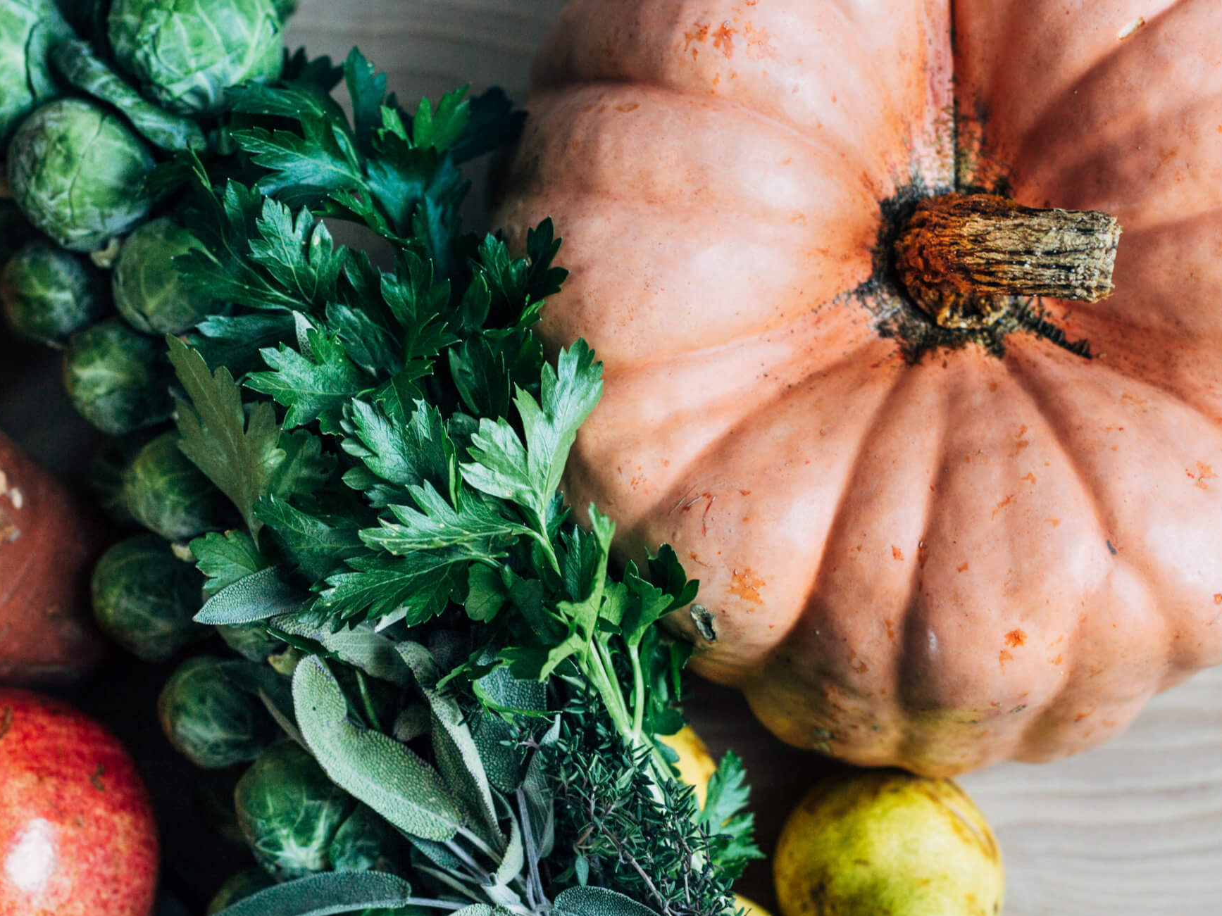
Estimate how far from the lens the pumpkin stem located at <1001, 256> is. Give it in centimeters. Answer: 36 centimetres
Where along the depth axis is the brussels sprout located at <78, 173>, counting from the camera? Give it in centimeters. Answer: 38 centimetres
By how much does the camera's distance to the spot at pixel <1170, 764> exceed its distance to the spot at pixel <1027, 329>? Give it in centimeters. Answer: 8 centimetres
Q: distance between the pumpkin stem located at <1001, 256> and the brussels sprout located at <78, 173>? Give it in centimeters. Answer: 22 centimetres
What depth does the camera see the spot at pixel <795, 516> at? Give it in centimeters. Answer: 37 centimetres
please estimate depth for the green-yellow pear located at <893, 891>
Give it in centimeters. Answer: 41 centimetres
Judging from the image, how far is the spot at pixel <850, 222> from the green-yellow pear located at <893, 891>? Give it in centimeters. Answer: 17 centimetres
